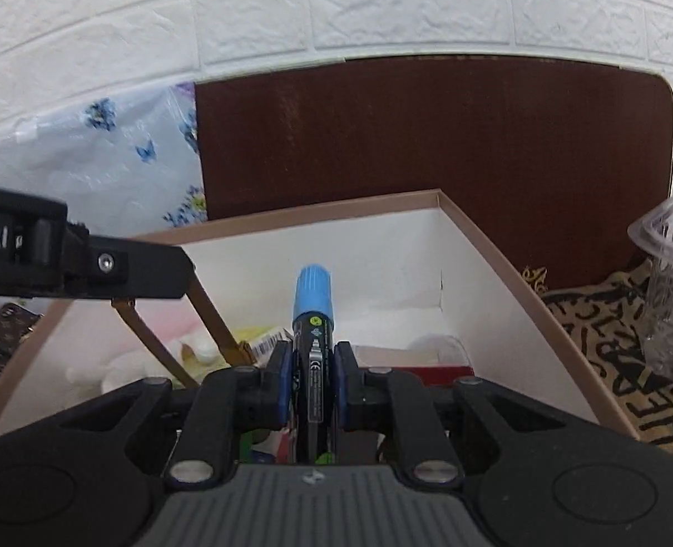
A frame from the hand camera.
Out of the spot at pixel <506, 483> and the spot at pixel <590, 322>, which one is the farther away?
the spot at pixel <590, 322>
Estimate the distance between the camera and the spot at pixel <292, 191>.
34.6cm
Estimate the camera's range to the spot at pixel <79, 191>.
33.3cm
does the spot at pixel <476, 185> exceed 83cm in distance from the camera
no
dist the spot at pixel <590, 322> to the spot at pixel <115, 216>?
45.3cm
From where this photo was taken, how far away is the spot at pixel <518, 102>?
31.4cm
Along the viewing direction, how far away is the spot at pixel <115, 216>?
34.5cm
